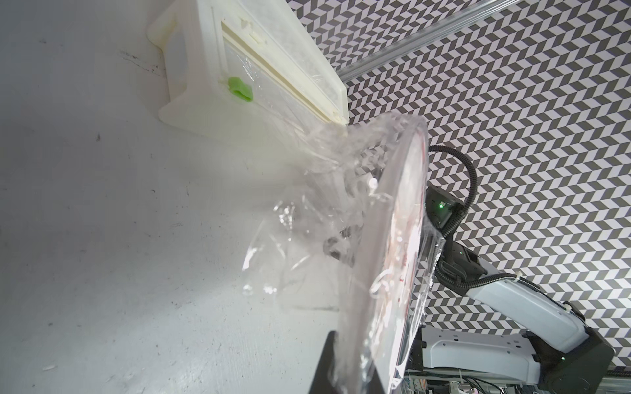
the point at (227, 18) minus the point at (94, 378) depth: 0.051 meters
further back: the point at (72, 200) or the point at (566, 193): The point at (566, 193)
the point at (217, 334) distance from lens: 0.235 meters
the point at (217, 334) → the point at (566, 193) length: 0.857 meters
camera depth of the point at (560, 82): 0.588 meters
